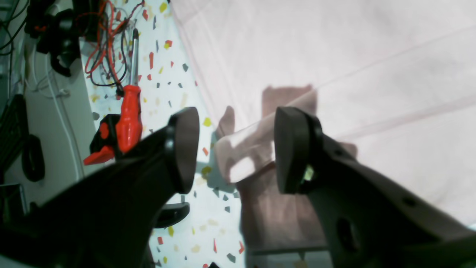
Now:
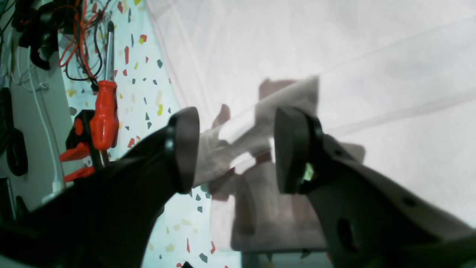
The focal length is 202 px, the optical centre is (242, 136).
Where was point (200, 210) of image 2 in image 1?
[227, 210]
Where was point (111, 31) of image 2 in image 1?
[135, 38]
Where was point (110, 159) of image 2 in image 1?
hidden
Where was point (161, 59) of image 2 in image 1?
[187, 63]
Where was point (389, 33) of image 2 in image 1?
[425, 32]
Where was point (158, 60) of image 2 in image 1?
[184, 64]
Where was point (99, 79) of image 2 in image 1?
[124, 84]
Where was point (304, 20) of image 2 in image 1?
[337, 22]
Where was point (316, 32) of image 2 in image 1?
[349, 33]
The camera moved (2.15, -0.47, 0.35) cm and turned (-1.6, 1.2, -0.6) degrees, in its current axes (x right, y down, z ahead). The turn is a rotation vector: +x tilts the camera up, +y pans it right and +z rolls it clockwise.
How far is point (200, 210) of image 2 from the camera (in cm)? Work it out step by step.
In image 1: (227, 210)
Lens distortion: small
With the camera's turn undone = (227, 210) rotated by (1.6, -1.2, 0.6) degrees = (222, 204)
Parallax in x = 222 - 200 = 22 px
Pixels from centre = 222 - 242 = -20 px
Depth = (focal length · move right - pixels from centre · move ahead) / parallax = (202 · 2.15 - (-20) · 0.35) / 22 = (434.3 - (-7)) / 22 = 441.3 / 22 = 20.1 cm
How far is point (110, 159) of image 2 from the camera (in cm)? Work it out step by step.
In image 1: hidden, so can't triangulate
Depth ≈ 26.5 cm
